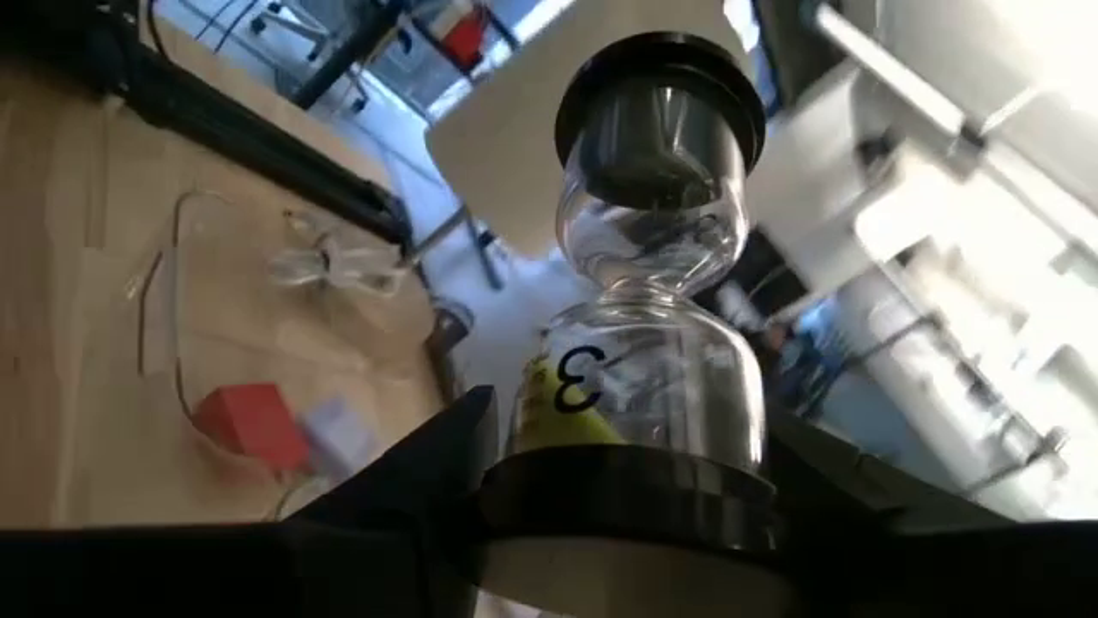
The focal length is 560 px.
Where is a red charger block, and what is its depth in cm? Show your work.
Location: (242, 414)
Edges: (206, 397), (305, 441)
Apparent size = √((305 − 206)² + (441 − 397)²) = 108 px
True size ≈ 6.4 cm
Depth = focal length × true size / apparent size = 560 × 6.4 / 108 = 33.2 cm
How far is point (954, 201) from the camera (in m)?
3.404
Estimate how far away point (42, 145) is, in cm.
36.8
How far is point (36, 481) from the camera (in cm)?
25.8
